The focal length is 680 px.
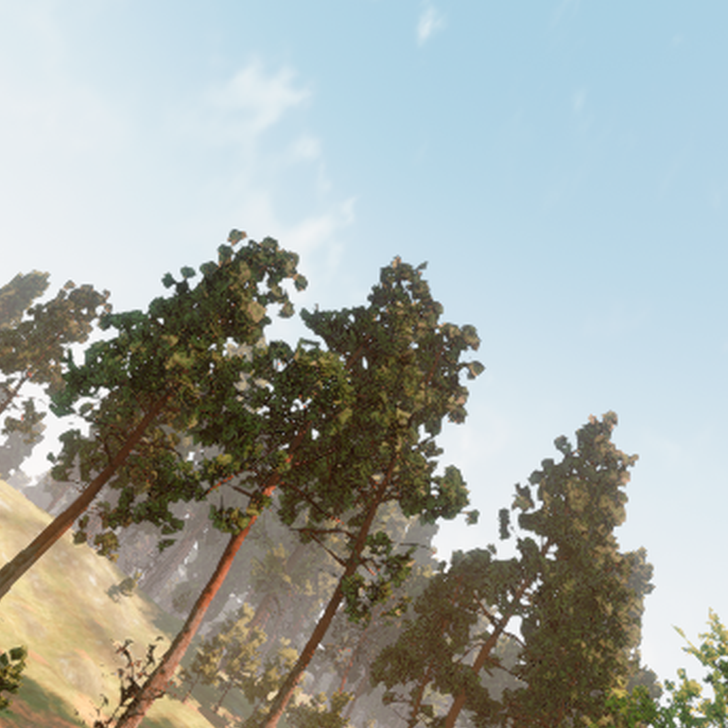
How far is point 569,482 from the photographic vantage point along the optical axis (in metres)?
60.7

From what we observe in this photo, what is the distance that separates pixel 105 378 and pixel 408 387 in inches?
743

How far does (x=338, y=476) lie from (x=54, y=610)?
36226mm

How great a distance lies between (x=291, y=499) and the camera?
155 ft

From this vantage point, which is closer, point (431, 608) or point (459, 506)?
point (459, 506)

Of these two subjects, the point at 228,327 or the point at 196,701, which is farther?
the point at 196,701

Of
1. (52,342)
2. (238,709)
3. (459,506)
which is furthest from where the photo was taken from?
(238,709)

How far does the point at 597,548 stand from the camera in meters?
54.1

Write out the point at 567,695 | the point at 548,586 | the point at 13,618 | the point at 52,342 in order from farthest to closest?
the point at 52,342 → the point at 13,618 → the point at 548,586 → the point at 567,695

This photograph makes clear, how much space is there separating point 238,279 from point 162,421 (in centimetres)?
1483

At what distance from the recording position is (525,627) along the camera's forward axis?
53999 millimetres

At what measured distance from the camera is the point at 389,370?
1821 inches

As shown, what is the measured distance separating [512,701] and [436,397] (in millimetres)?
28402

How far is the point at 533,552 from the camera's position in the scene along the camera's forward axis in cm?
5823

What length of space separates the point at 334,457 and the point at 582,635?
80.8 ft

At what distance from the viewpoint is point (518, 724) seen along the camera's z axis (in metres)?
55.0

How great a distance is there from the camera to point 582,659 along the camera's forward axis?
5186cm

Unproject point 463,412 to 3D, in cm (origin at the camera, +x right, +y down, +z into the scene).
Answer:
(827, 376, 5318)

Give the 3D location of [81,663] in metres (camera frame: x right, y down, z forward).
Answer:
(-21.72, 23.64, 58.93)

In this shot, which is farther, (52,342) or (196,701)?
(196,701)

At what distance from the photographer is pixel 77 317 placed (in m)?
72.6

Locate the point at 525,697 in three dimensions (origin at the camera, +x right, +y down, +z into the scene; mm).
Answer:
(12538, 24986, 51003)

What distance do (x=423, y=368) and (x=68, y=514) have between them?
25240mm
